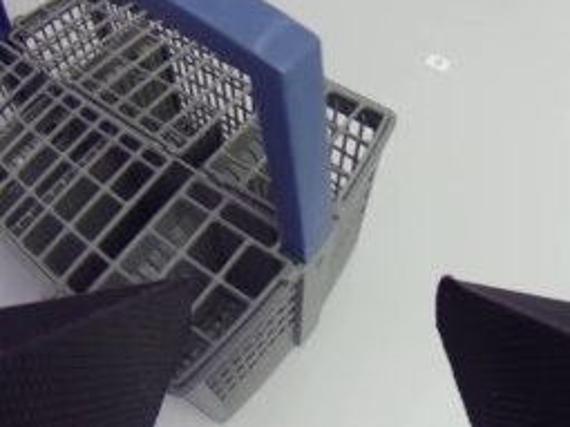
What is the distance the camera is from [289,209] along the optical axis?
0.522 ft

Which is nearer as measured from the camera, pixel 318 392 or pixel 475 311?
pixel 475 311

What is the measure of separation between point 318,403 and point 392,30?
12.63 inches

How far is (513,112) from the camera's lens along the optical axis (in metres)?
0.374

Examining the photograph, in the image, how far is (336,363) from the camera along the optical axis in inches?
11.05

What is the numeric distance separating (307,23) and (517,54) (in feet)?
0.638

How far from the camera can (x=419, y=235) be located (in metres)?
0.321

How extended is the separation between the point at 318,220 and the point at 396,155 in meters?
0.202

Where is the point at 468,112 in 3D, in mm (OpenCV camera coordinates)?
(143, -77, 375)

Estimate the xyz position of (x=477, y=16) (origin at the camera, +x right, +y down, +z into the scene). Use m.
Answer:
(0.185, -0.187, 0.439)

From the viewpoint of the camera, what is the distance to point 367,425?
26.1cm

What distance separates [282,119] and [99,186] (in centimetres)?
10.7

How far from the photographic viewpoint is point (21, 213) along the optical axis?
0.194 metres

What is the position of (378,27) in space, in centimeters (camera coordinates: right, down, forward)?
(8.3, -16.5, 42.7)

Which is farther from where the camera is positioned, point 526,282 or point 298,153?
point 526,282

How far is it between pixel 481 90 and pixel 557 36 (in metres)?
0.132

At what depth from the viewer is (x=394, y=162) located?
1.151 ft

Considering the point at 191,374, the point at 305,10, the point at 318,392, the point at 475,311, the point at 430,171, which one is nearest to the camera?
the point at 475,311

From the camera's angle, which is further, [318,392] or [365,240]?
[365,240]

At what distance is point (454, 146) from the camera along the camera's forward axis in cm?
35.8

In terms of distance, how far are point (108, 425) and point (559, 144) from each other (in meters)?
0.384

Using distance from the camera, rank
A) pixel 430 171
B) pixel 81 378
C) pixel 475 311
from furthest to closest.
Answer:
pixel 430 171 → pixel 475 311 → pixel 81 378

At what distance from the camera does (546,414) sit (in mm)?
66
